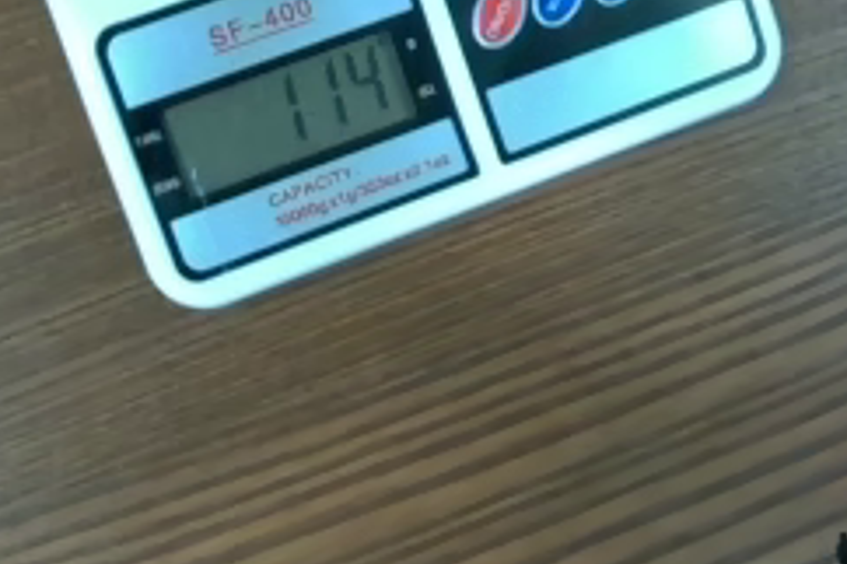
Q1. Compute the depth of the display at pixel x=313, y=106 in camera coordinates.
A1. ~0.241 metres

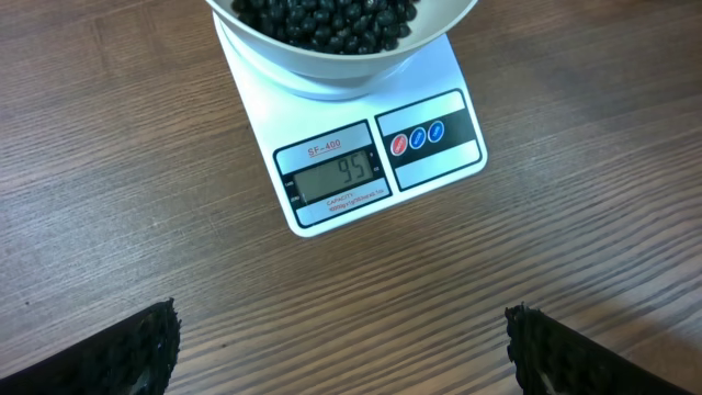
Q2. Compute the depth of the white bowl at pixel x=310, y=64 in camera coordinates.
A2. ~0.172 metres

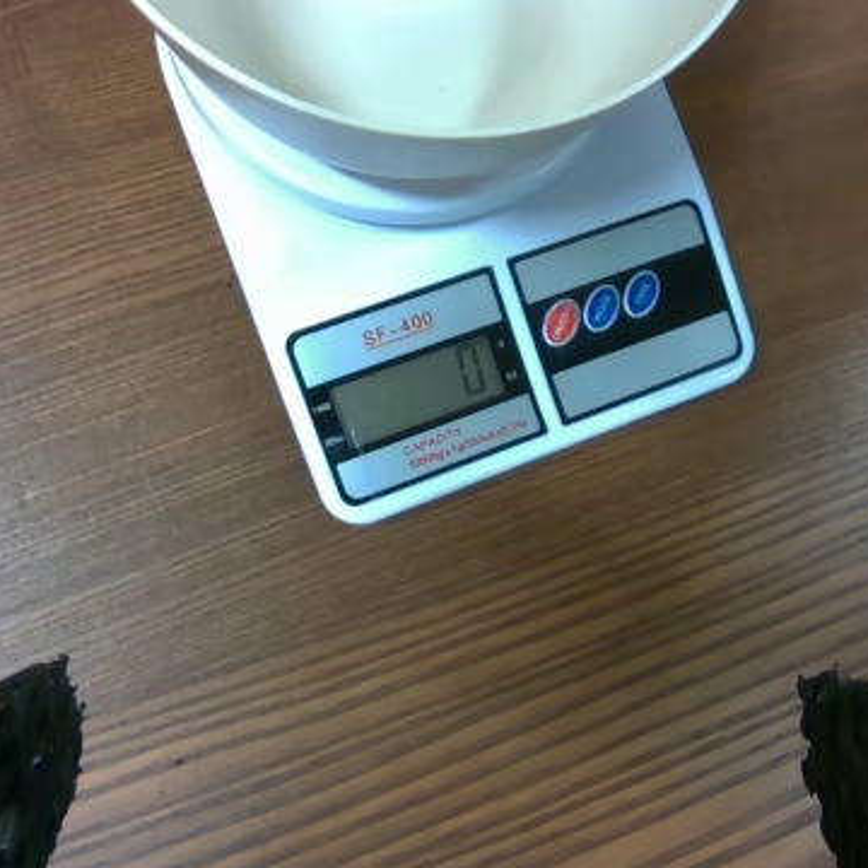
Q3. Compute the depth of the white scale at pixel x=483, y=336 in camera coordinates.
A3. ~0.244 metres

